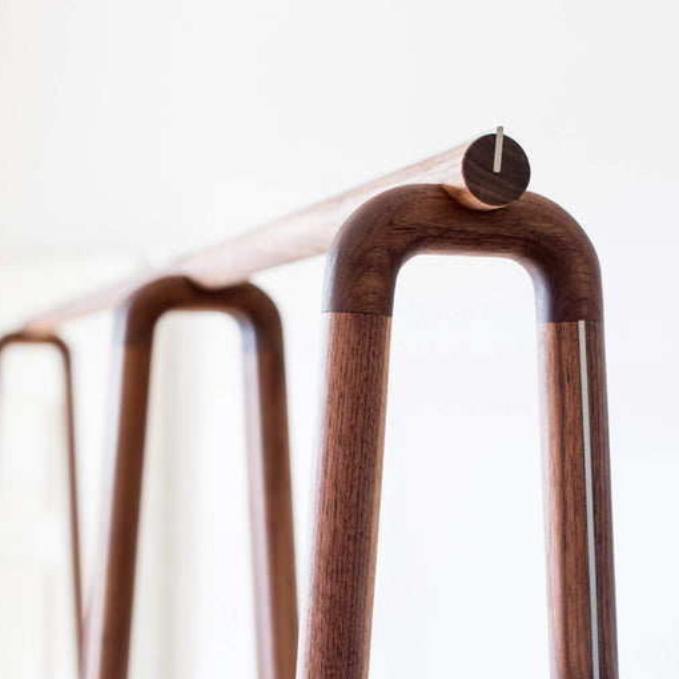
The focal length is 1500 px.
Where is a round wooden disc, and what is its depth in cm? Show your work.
Position in the image: (495, 180)
Edge pixels: (473, 141), (517, 199)
Apparent size = sqrt((517 - 473)^2 + (199 - 141)^2) = 73 px
True size: about 3.5 cm
Depth = focal length * true size / apparent size = 1500 * 3.5 / 73 = 71.9 cm
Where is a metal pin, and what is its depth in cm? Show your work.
Position in the image: (498, 149)
Edge pixels: (497, 173), (501, 125)
Apparent size = sqrt((501 - 497)^2 + (173 - 125)^2) = 48 px
True size: about 2.3 cm
Depth = focal length * true size / apparent size = 1500 * 2.3 / 48 = 71.9 cm
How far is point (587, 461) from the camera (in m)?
0.75
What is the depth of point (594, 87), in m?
1.04
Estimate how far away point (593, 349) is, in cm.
75.9
